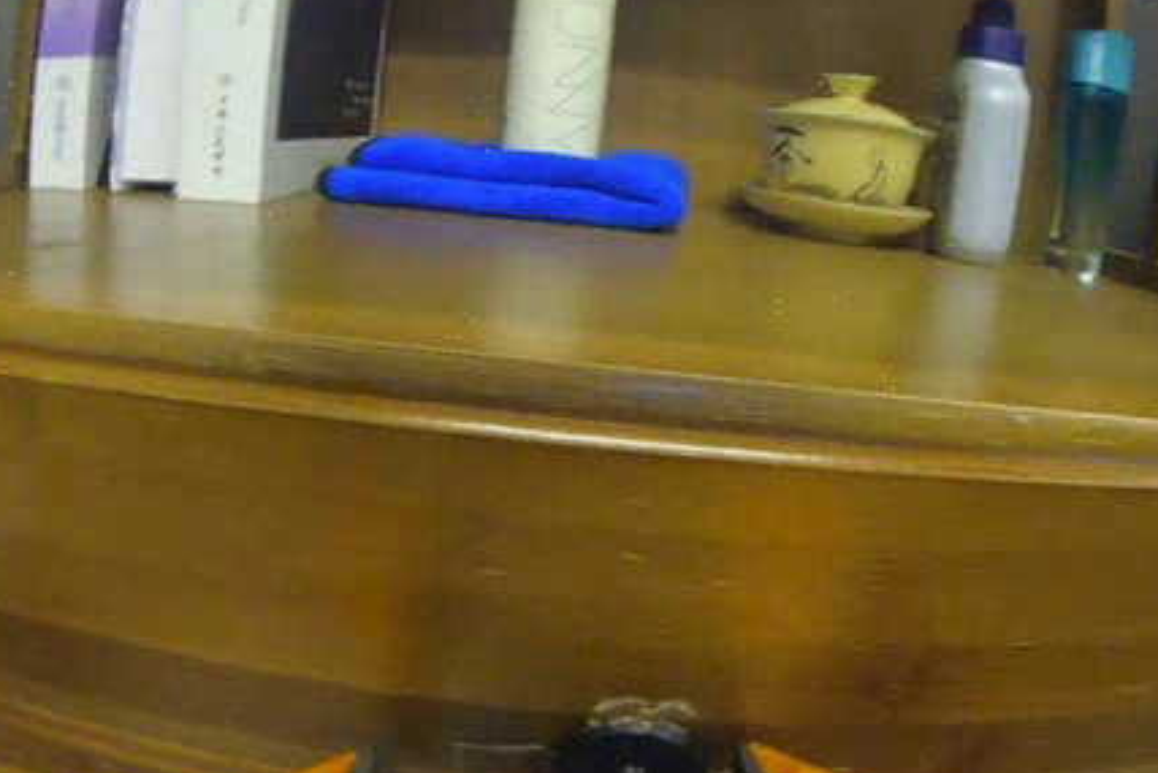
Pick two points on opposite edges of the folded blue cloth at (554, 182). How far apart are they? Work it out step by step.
Real size ≈ 13.2 cm
Opposite edges: (344, 162), (687, 196)
Size in pixels = √((687 - 344)² + (196 - 162)²) = 345 px
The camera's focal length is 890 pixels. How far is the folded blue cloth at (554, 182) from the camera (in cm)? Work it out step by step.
Distance = focal length · real size / size in pixels = 890 · 13.2 / 345 = 34.1 cm
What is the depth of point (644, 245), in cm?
27.8
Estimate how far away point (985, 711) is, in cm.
14.0
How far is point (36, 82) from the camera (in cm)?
30.5
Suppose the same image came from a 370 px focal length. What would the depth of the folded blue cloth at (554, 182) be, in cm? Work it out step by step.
Distance = focal length · real size / size in pixels = 370 · 13.2 / 345 = 14.2 cm
